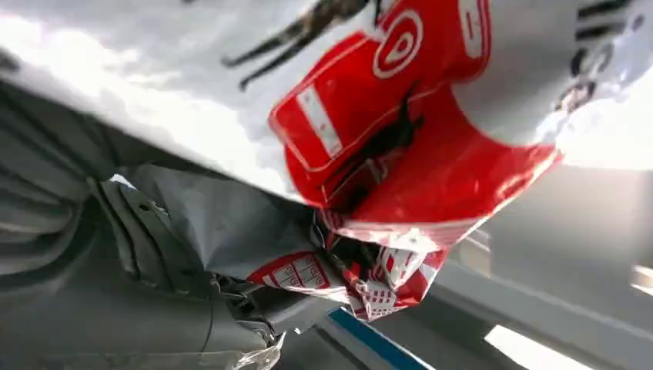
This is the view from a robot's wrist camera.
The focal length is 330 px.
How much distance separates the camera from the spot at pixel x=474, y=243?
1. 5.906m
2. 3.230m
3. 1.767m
2
